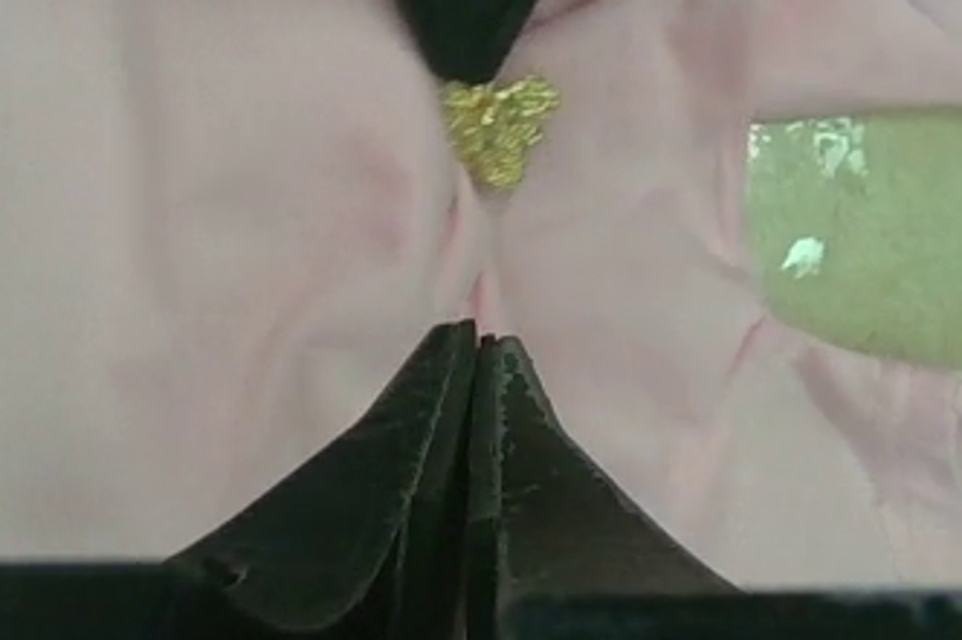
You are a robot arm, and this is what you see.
Operator: Laying a cloth over one half of the frame, left or right, which half leaves the part of the pink cloth located at (36, 204) uncovered?
Robot: right
Operator: Going by the picture, should the pink cloth located at (36, 204) be shifted right or left to make it more off-centre?
Robot: left
